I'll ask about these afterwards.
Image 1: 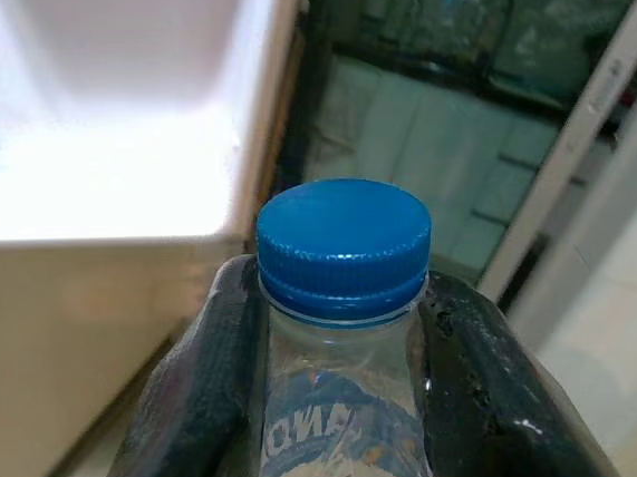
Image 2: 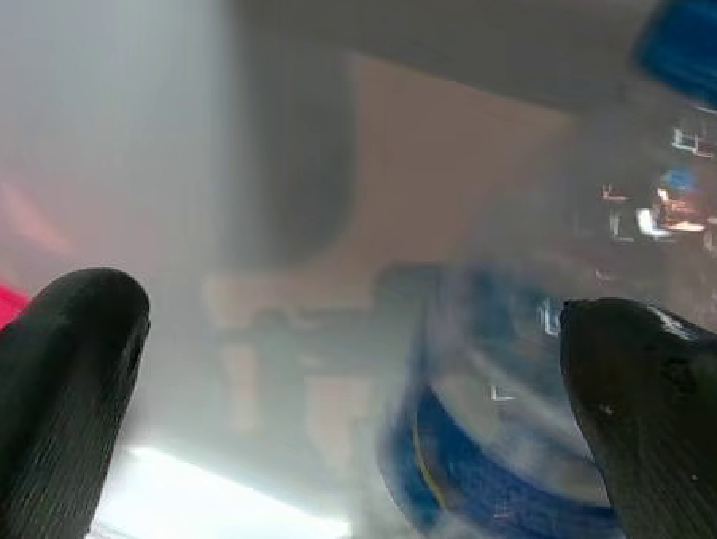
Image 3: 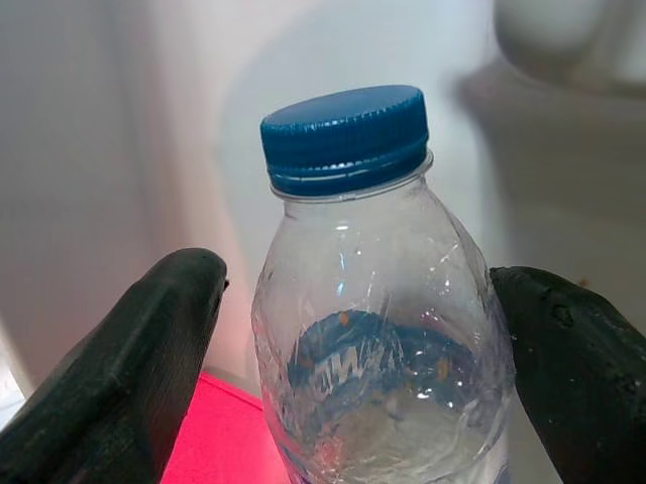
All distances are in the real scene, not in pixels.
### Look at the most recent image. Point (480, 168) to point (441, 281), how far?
Approximately 4.8 cm.

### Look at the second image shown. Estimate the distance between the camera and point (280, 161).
It's 19.4 cm away.

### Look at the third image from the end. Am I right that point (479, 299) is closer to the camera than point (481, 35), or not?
yep

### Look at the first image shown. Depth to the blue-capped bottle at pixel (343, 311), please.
Approximately 6.9 cm.

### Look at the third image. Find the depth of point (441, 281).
I'd estimate 7.8 cm.

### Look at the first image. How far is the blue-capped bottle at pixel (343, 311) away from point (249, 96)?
roughly 25.3 cm

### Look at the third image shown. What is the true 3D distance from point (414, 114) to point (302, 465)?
Roughly 7.5 cm.

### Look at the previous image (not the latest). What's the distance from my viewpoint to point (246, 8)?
It's about 17.6 cm away.

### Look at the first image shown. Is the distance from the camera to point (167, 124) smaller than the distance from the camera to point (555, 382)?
nope

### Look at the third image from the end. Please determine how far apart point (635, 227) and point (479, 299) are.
My estimate is 73.3 cm.

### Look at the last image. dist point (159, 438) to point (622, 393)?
Roughly 7.2 cm.

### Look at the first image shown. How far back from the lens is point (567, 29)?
The depth is 85.1 cm.

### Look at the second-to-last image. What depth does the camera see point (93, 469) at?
I'd estimate 7.8 cm.

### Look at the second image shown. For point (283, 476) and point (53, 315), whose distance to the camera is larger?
Point (283, 476) sits farther back.

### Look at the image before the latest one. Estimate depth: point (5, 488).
Somewhere near 5.6 cm.

